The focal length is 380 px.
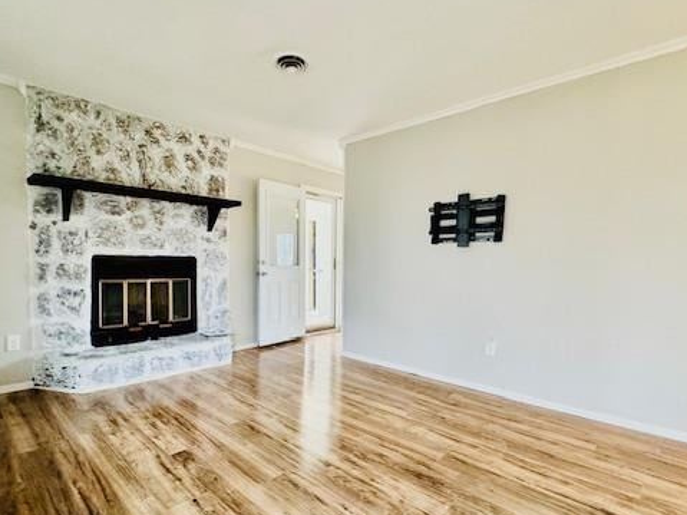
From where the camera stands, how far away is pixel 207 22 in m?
2.28

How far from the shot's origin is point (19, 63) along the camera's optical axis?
2756mm

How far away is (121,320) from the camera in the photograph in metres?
3.54

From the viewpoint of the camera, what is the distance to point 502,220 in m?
3.18

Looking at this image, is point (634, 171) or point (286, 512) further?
point (634, 171)

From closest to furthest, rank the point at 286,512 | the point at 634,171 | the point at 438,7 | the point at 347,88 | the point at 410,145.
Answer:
the point at 286,512 < the point at 438,7 < the point at 634,171 < the point at 347,88 < the point at 410,145

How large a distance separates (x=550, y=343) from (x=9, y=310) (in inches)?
167

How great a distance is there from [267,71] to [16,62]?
1.77 meters

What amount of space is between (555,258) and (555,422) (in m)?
1.17

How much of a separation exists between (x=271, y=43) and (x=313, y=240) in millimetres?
4114

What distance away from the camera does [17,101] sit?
304 cm

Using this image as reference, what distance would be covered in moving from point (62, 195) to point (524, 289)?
151 inches

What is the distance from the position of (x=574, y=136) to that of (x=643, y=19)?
0.74m

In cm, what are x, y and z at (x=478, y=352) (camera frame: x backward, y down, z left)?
(-326, 82, -115)

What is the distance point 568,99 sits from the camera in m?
2.89

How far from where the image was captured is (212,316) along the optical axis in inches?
166

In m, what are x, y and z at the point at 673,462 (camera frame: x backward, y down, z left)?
(-2.12, 1.15, -1.84)

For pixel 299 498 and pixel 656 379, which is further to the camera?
pixel 656 379

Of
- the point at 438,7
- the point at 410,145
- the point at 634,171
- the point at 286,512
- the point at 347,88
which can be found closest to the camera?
the point at 286,512

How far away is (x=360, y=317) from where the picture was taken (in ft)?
13.6

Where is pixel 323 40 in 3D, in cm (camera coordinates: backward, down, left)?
(-246, -133, 13)

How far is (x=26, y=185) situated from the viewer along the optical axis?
3.06 metres

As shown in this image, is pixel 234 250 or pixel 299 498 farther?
pixel 234 250
